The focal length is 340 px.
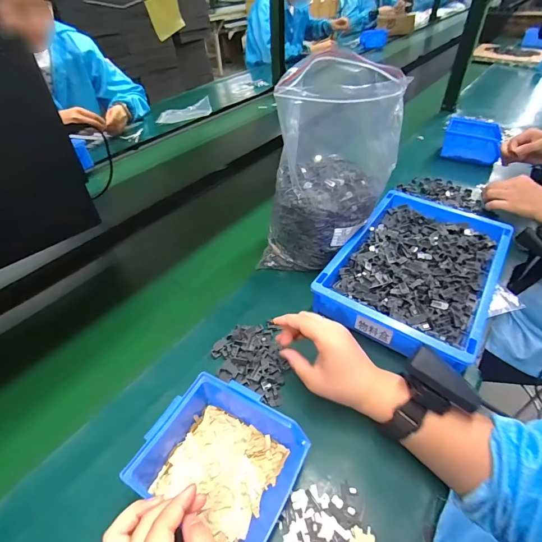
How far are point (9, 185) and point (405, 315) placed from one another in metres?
0.634

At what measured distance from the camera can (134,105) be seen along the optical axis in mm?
1230

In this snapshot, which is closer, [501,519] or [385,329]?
[501,519]

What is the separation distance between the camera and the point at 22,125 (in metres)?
0.529

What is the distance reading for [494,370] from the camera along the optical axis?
30.08 inches

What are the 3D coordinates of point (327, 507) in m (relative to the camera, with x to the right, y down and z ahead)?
(0.056, 0.234, 0.333)

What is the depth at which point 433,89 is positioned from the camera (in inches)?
46.07

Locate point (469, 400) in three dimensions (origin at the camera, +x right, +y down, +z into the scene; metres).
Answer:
(0.186, 0.122, 0.316)

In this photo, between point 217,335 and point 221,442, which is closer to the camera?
point 221,442

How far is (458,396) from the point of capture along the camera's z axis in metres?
0.316

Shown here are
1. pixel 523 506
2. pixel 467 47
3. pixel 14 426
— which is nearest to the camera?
pixel 523 506

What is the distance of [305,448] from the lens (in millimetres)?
334

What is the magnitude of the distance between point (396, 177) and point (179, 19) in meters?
0.790

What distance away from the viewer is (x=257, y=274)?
58.0 cm

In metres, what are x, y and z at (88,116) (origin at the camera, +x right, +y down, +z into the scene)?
(-0.541, -0.456, 0.998)

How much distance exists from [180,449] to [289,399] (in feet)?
0.439

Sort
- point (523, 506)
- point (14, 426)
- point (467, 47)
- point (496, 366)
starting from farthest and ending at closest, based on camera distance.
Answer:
point (467, 47) > point (496, 366) > point (14, 426) > point (523, 506)

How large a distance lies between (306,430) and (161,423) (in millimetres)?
163

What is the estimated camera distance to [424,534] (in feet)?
1.032

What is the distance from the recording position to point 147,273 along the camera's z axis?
2.511 ft

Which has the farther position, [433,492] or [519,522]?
[433,492]

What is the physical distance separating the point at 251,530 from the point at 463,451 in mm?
210

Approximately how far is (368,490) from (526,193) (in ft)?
1.908
